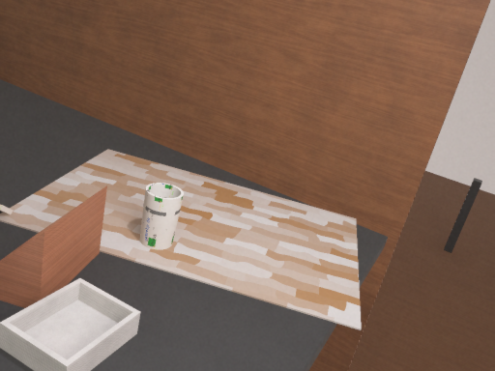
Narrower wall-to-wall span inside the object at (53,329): 7.6 cm
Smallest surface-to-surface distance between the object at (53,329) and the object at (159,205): 14.7 cm
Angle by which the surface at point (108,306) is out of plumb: 0 deg
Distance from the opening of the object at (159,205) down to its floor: 7.6 cm
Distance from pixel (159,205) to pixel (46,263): 18.4 cm
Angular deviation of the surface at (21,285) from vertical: 0 deg
